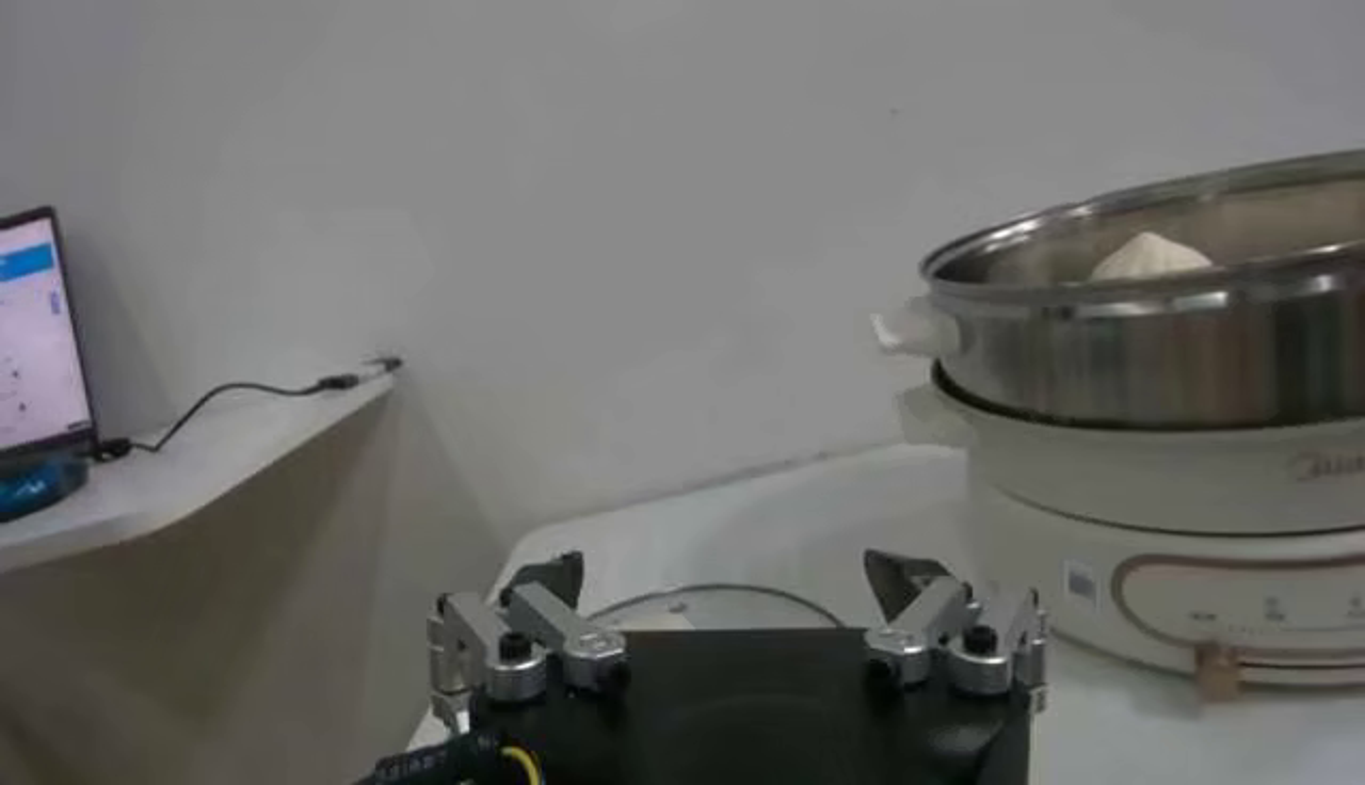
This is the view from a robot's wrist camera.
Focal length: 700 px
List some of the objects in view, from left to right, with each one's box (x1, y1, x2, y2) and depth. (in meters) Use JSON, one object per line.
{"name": "black cable", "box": [92, 356, 403, 463], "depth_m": 0.635}
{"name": "white electric steamer pot", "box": [874, 154, 1365, 685], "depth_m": 0.319}

